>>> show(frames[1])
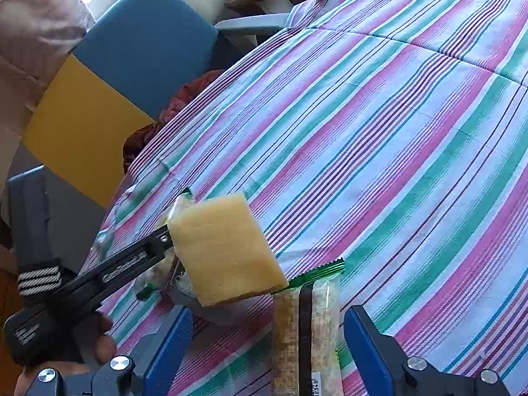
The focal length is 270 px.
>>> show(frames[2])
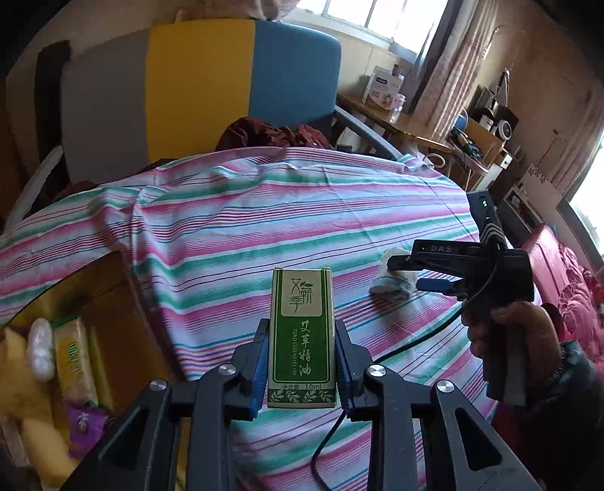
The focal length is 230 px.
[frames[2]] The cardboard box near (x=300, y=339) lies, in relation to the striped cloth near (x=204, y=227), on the right side of it in the image.
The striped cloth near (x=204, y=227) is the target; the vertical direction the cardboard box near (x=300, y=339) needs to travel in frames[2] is up.
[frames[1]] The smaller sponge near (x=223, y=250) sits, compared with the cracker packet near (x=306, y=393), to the left in the photo.
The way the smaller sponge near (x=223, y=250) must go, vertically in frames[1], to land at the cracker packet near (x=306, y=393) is down.
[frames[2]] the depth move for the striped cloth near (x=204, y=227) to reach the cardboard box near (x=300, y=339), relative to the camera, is closer
